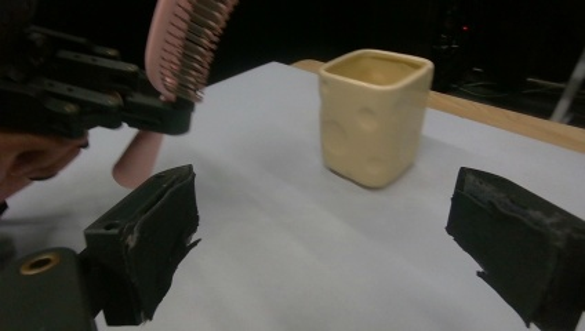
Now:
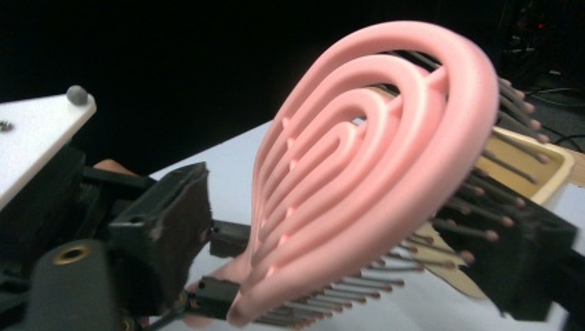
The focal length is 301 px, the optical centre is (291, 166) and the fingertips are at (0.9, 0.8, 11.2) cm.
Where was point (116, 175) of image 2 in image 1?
[57, 32]
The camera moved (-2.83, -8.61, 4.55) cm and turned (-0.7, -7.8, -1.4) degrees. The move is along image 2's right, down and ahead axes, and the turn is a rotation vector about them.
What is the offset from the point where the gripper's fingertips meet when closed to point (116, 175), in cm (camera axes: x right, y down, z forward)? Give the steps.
Same point in image 1: (57, 32)
Lens distortion: small
Corrected for the turn = (57, 32) rotated by (0.7, 7.8, 1.4) degrees = (119, 35)
Parallax in y = 35 - 175 = -140 px
Pixels from centre = 35 - 166 = -131 px
Depth = (focal length · move down - pixels from centre · move ahead) / parallax = (301 · (-8.61) - (-131) · 4.55) / (-140) = (-2591.61 - (-596.05)) / (-140) = -1995.56 / (-140) = 14.3 cm
Right of the camera = (x - centre x) · depth / focal length = (116 - 291) · 14.3 / 301 = -8.3 cm
Down from the camera = (y - centre y) · depth / focal length = (175 - 166) · 14.3 / 301 = 0.4 cm
Offset = (right, down, depth) - fingertips = (-8.3, 0.4, 14.3) - (0.9, 0.8, 11.2) = (-9.2, -0.4, 3.1) cm
Would closing now pinch that exact spot? no
